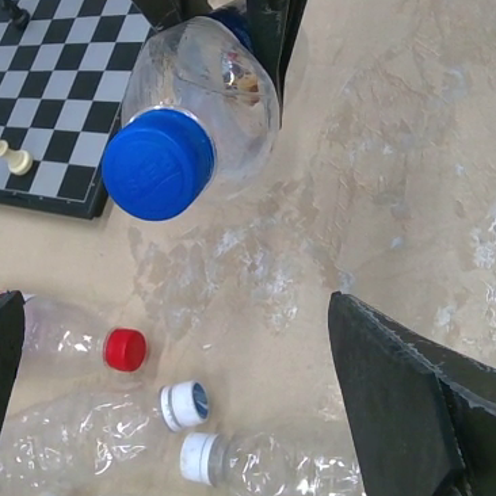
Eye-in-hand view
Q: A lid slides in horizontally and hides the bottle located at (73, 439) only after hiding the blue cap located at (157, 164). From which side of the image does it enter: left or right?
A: right
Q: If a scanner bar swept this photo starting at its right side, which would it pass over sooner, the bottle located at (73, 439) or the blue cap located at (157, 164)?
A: the blue cap
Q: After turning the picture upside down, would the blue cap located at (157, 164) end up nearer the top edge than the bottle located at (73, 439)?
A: no
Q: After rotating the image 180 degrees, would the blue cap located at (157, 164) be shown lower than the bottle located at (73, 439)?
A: yes
